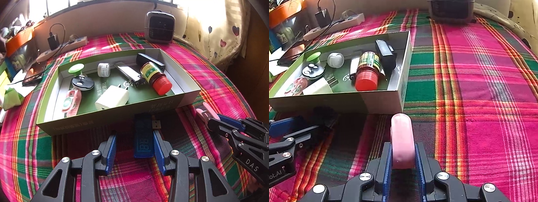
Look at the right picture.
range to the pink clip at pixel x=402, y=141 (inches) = 5
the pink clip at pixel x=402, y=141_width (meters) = 0.02
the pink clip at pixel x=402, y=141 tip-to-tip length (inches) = 2
